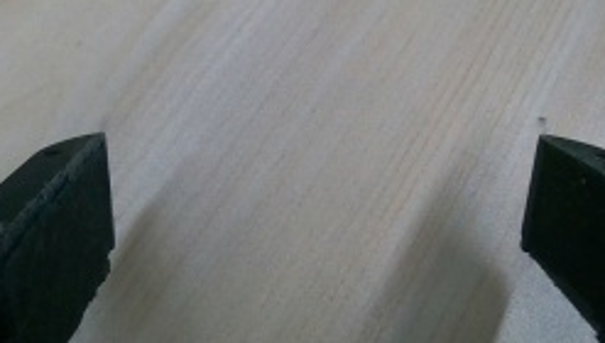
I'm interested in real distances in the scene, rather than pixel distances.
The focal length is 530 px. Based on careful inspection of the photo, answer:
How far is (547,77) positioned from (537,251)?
4.4cm

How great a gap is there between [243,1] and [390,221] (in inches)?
2.56

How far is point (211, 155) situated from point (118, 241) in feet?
0.09

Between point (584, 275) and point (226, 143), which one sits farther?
point (226, 143)

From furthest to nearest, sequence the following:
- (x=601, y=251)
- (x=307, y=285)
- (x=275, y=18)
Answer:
(x=275, y=18) > (x=307, y=285) > (x=601, y=251)

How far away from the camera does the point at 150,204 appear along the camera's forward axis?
0.11 metres

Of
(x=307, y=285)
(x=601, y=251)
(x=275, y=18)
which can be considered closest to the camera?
(x=601, y=251)

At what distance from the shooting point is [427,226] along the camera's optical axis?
0.377ft

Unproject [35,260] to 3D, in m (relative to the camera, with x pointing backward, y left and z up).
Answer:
(-0.069, 0.035, -0.012)

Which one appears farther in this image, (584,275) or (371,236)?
(371,236)

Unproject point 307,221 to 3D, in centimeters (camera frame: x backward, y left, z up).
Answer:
(-11.3, -0.1, -1.0)

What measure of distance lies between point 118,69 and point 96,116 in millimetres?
13

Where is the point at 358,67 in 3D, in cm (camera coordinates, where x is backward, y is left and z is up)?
(-12.7, -1.3, 2.5)

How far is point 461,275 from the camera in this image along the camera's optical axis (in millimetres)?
112

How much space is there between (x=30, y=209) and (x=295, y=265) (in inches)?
2.19

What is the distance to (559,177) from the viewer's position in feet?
0.29

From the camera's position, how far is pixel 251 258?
0.11m

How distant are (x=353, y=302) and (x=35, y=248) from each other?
0.205 feet

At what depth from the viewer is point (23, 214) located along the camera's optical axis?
2.63 inches

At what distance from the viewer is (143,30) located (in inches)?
4.96

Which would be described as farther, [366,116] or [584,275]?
[366,116]

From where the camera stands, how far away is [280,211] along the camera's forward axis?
0.373 feet

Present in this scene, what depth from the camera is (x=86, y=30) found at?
12.5cm
